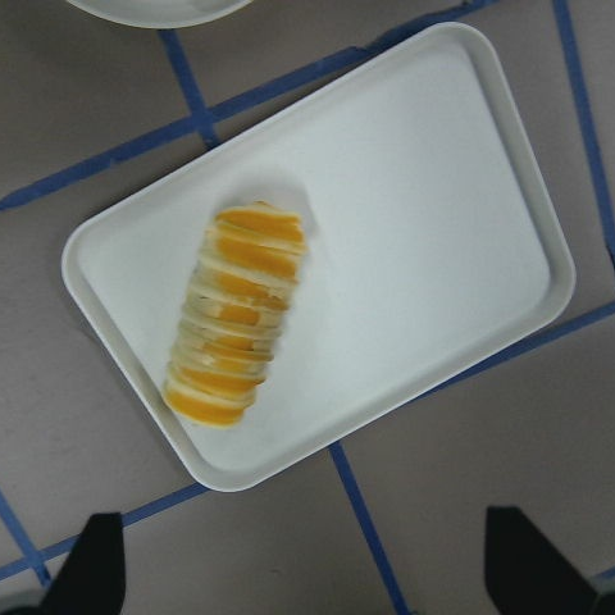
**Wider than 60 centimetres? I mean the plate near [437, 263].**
No

